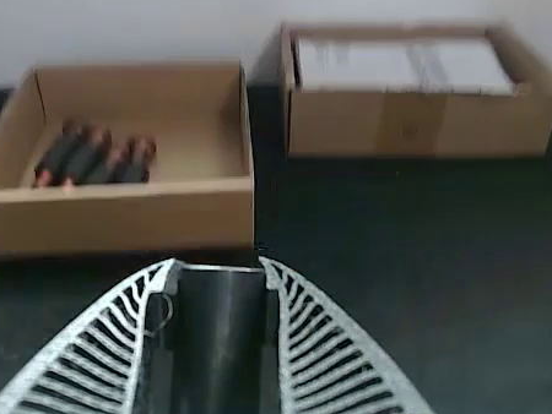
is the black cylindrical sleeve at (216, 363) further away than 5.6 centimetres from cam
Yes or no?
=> yes
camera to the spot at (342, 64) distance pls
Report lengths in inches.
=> roughly 17.1 inches
